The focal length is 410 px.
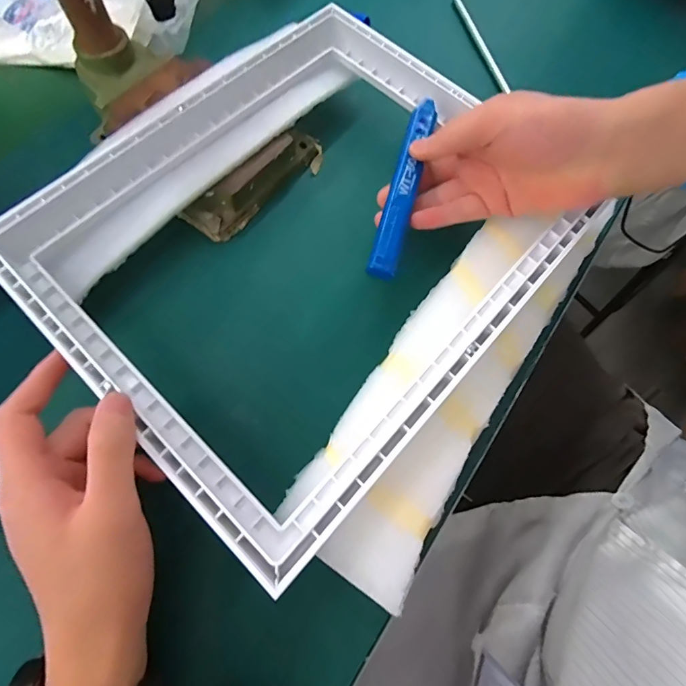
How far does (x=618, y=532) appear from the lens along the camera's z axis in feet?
1.00

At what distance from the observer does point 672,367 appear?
3.584 ft

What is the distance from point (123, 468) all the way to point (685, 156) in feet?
1.13

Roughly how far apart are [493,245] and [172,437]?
9.82 inches

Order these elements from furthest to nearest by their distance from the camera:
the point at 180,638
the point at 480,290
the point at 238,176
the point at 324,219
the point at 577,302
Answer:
the point at 577,302, the point at 324,219, the point at 238,176, the point at 480,290, the point at 180,638

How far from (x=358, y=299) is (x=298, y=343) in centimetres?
6.1

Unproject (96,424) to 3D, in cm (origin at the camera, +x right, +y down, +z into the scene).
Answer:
(-11.7, 3.8, 19.9)

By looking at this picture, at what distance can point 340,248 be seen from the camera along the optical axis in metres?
0.34

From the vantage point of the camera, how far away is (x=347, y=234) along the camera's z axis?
34.3 centimetres

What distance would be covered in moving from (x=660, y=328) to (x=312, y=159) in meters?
1.13

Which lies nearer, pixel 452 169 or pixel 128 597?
pixel 128 597

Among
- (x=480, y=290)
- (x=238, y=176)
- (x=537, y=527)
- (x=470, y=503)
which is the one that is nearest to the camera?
(x=480, y=290)

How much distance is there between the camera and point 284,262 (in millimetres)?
339

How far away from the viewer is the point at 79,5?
291mm

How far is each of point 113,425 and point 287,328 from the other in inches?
5.93

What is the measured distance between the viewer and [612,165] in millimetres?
239

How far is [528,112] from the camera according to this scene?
0.762 ft

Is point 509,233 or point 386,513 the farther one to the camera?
point 509,233

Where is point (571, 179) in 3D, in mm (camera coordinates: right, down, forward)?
(140, -101, 247)

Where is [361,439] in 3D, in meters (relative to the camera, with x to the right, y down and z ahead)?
(0.011, 0.056, 0.244)

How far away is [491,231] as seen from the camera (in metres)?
0.30

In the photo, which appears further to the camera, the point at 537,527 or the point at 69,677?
the point at 537,527

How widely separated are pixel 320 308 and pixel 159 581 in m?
0.21
